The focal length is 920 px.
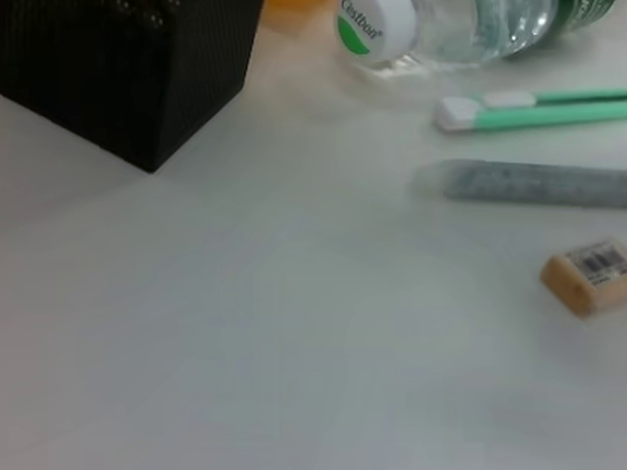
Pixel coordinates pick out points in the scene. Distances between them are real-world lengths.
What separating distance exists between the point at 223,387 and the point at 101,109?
110 mm

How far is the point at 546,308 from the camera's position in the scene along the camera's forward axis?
12.80 inches

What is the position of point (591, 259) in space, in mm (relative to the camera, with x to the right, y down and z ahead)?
(99, 9, 331)

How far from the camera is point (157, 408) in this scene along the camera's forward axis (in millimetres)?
254

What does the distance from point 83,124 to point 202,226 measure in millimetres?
57

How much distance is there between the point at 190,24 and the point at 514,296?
0.14 metres

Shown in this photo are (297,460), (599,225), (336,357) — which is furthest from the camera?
(599,225)

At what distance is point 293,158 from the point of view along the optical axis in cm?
34.9

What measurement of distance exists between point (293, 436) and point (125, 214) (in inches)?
3.82

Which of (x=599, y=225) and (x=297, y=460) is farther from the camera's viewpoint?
(x=599, y=225)

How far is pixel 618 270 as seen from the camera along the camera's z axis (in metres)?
0.33

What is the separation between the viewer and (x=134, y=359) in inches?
10.39

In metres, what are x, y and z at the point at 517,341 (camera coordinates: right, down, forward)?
(0.068, 0.036, 0.310)

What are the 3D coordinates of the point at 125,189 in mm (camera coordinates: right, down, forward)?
(-64, -16, 313)

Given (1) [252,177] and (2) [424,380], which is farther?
(1) [252,177]

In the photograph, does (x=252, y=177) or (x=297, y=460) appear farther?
(x=252, y=177)

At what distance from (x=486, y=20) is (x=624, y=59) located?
114mm

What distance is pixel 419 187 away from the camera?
0.36 m

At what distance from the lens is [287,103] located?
37.4cm

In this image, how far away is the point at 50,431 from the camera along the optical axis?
0.24m

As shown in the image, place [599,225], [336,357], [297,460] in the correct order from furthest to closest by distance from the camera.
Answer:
[599,225] > [336,357] > [297,460]

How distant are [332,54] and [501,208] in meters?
0.11

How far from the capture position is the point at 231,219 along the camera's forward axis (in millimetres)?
317
